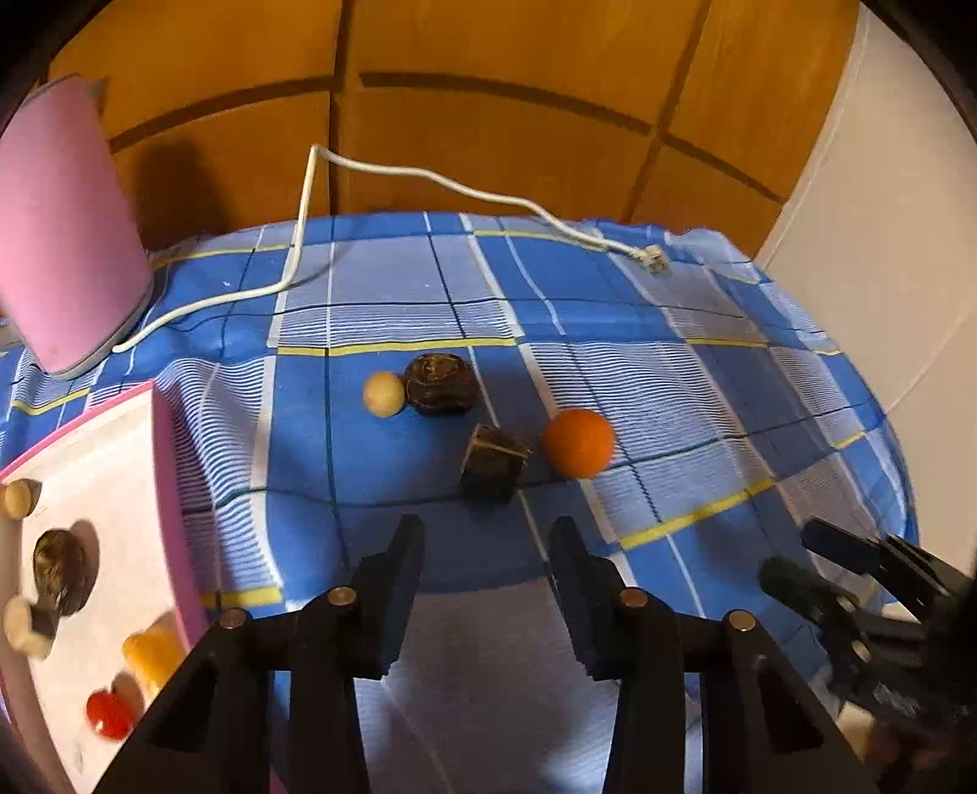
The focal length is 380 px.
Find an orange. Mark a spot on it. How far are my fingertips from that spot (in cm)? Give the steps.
Where the fingertips would meet: pixel (485, 523), depth: about 13.1 cm
Orange: pixel (579, 442), depth: about 19.1 cm
Ahead = object depth - fingertip depth = 19.1 - 13.1 = 6.0 cm
Right of the fingertips: about 4.9 cm
Down from the fingertips: about -2.6 cm
Total distance = sqrt(ahead^2 + right^2 + down^2) = sqrt(6.0^2 + 4.9^2 + (-2.6)^2) = 8.2 cm
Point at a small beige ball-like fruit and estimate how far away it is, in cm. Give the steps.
Pixel: (383, 394)
Edges: (381, 372), (386, 417)
Size in the image = sqrt((386 - 381)^2 + (417 - 372)^2) = 45 px
Actual size: about 2.5 cm
Depth = focal length * actual size / size in the image = 380 * 2.5 / 45 = 21.1 cm
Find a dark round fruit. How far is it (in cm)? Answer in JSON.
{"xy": [441, 384], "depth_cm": 20.4}
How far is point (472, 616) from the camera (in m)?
0.150
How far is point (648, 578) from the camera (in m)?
0.178
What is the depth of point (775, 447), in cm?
26.5
